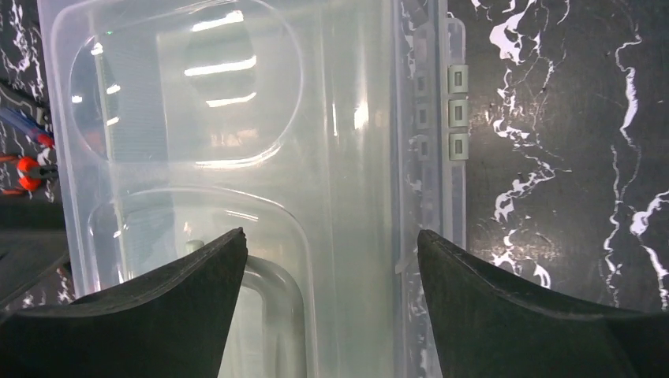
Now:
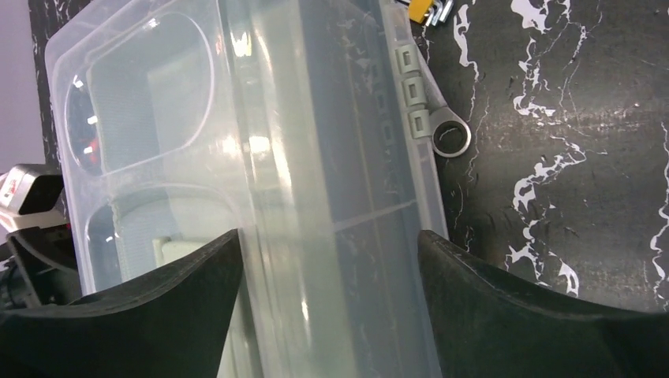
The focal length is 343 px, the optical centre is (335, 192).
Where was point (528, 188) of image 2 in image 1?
[508, 202]
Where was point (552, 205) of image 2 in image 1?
[528, 216]
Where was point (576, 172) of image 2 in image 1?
[546, 187]
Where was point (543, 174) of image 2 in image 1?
[520, 189]
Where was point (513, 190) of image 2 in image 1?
[495, 204]
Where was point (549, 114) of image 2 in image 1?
[524, 137]
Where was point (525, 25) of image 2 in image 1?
[502, 56]
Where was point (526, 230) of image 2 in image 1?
[506, 238]
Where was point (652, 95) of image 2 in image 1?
[605, 123]
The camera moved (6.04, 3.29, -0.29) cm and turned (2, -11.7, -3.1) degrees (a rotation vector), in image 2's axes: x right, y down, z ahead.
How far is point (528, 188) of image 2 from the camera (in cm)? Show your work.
Match in image 1: (508, 202)
Lens distortion: small
Corrected for the turn = (508, 202) rotated by (-2, 11.7, 3.1) degrees = (607, 229)
Disparity in x = 607 - 528 = 79 px
Pixels from centre = 607 - 335 = 272 px
Depth = (focal length × move right - pixels from centre × move ahead) / disparity = (343 × 6.04 - 272 × (-0.29)) / 79 = (2071.72 - (-78.88)) / 79 = 2150.6 / 79 = 27.2 cm
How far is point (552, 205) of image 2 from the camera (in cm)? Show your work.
Match in image 1: (528, 216)
Lens distortion: small
Corrected for the turn = (528, 216) rotated by (-2, 11.7, 3.1) degrees = (633, 247)
Disparity in x = 633 - 552 = 81 px
Pixels from centre = 633 - 335 = 298 px
Depth = (focal length × move right - pixels from centre × move ahead) / disparity = (343 × 6.04 - 298 × (-0.29)) / 81 = (2071.72 - (-86.42)) / 81 = 2158.14 / 81 = 26.6 cm
